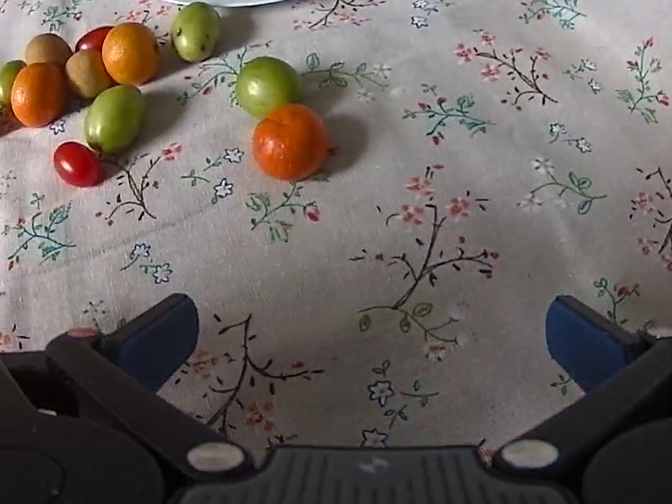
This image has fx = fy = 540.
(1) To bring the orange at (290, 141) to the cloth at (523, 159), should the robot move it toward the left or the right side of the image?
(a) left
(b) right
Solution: (b) right
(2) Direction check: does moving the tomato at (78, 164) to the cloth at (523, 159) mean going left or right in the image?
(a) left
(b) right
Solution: (b) right
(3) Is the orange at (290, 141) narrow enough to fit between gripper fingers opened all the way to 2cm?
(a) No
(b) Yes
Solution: (a) No
